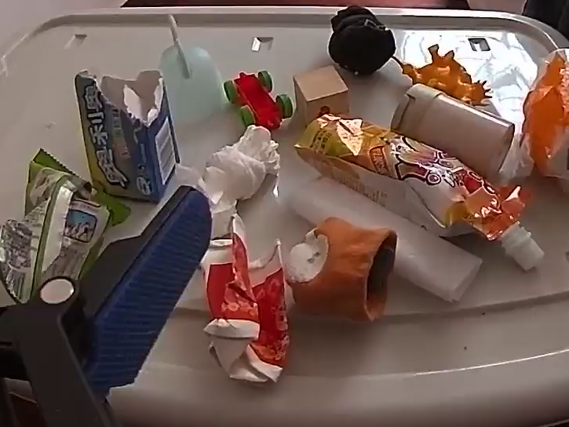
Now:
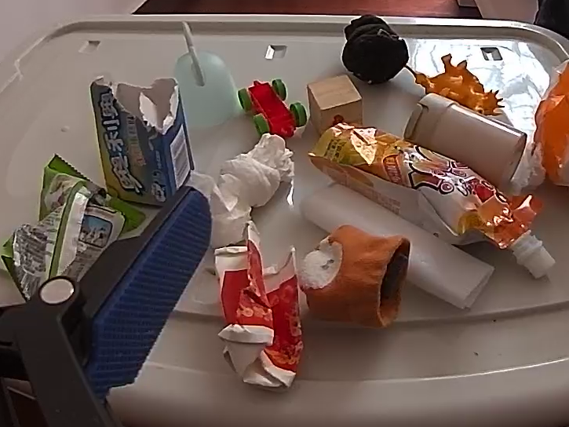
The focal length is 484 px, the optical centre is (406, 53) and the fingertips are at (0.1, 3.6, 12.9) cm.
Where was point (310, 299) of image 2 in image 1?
[296, 293]
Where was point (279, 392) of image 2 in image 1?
[265, 388]
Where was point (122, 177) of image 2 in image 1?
[107, 171]
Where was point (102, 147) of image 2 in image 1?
[87, 140]
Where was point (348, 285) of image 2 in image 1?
[335, 278]
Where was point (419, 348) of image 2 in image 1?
[407, 342]
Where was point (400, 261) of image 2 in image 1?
[387, 254]
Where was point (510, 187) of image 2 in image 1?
[498, 178]
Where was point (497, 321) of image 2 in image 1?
[485, 314]
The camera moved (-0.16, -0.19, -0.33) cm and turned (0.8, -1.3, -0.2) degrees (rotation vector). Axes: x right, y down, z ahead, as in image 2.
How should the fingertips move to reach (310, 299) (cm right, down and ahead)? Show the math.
In image 1: (296, 293)
Lens distortion: too large to triangulate
Estimated depth: about 20.5 cm
Right of the camera: about -4.6 cm
Down from the camera: about 11.7 cm
Offset = (right, down, depth) - fingertips = (-4.6, 11.7, 20.5) - (0.1, 3.6, 12.9) = (-4.7, 8.1, 7.6) cm
Between the fingers? no
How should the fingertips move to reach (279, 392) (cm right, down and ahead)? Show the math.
In image 1: (265, 388)
Lens distortion: too large to triangulate
Estimated depth: about 17.7 cm
Right of the camera: about -5.9 cm
Down from the camera: about 15.7 cm
Offset = (right, down, depth) - fingertips = (-5.9, 15.7, 17.7) - (0.1, 3.6, 12.9) = (-6.0, 12.1, 4.8) cm
Between the fingers? no
